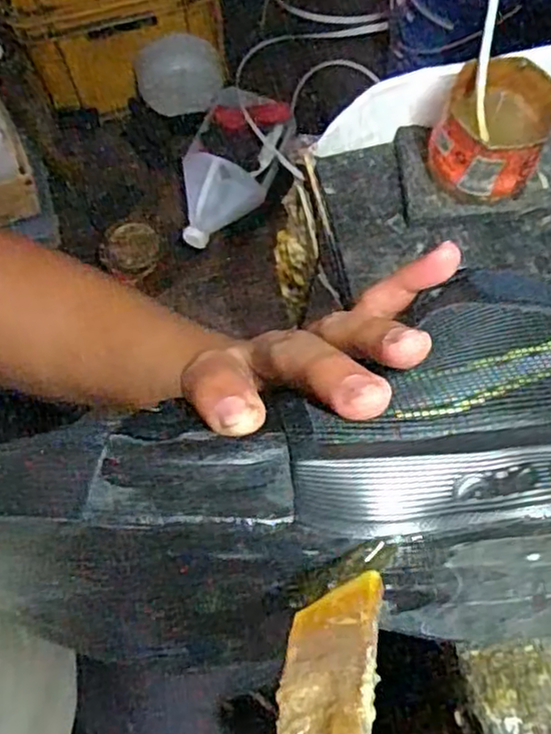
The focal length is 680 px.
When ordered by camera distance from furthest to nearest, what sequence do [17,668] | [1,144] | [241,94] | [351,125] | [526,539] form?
[241,94]
[1,144]
[351,125]
[17,668]
[526,539]

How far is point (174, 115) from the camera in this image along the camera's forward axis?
126.2 centimetres

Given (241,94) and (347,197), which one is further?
(241,94)

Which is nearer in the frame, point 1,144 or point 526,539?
point 526,539

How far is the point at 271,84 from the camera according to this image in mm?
1245

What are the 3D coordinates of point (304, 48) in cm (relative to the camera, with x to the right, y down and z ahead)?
(5.4, -59.4, 122.9)

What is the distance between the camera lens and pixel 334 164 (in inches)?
22.07

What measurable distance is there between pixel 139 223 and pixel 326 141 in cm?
63.0

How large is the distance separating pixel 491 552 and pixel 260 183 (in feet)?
3.30

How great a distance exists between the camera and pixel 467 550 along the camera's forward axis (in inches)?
7.52

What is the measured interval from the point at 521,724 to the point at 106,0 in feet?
3.73

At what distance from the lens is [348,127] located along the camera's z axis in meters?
0.53

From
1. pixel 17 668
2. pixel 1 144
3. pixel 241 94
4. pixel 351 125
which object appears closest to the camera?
pixel 17 668

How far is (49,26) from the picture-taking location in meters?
1.11

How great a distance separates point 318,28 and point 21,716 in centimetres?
122.5

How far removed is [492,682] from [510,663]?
1.6cm

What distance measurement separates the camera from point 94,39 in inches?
44.88

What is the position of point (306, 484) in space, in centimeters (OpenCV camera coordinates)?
(0.8, 3.1, 18.3)

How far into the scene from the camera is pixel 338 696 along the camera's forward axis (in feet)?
0.52

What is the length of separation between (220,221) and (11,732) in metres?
0.85

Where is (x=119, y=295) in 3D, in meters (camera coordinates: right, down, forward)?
(-0.093, -0.044, 0.409)

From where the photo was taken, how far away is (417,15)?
1.11 m

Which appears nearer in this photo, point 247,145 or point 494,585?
point 494,585
